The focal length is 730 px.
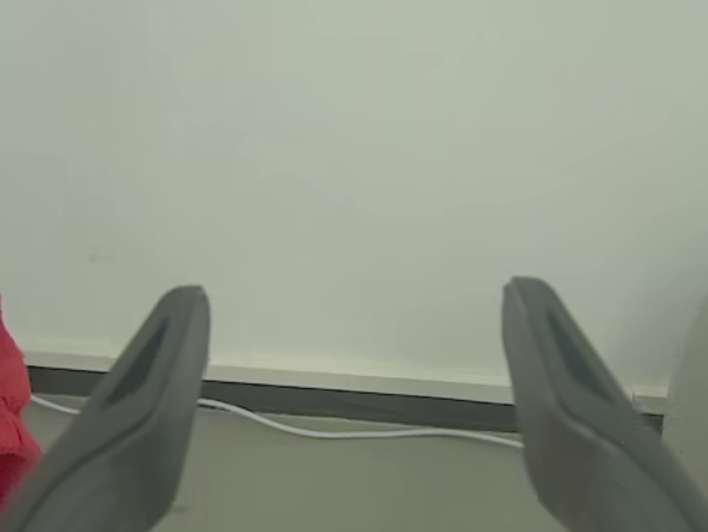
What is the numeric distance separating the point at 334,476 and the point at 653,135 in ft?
1.505

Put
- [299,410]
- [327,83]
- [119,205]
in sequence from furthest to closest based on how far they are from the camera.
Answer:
[299,410] > [119,205] > [327,83]

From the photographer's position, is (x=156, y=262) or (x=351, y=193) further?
(x=156, y=262)

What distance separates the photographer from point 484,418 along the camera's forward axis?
0.793m

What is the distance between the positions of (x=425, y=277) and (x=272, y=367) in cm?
22.9

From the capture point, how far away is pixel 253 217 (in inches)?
28.65

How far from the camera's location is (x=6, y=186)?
782 mm

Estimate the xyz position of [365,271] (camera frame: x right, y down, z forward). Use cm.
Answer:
(1.0, 0.4, 73.3)

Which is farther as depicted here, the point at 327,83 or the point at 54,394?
the point at 54,394

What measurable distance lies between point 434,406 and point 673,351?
0.821 feet

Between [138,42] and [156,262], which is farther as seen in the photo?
[156,262]

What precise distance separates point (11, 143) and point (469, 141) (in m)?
0.470

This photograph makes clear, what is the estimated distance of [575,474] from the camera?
0.083 m

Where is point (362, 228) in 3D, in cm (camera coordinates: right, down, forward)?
(0.7, -3.7, 70.4)

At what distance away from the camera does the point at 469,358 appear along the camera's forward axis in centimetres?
76.7

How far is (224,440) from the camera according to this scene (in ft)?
2.761

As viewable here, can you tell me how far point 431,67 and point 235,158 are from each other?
0.689 feet

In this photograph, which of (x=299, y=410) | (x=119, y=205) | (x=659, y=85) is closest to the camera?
(x=659, y=85)

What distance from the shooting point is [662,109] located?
0.572m

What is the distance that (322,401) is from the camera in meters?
0.839

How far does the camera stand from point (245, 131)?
0.672 metres

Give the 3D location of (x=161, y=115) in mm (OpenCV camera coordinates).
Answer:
(-184, -143, 685)

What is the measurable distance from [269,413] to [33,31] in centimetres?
47.9
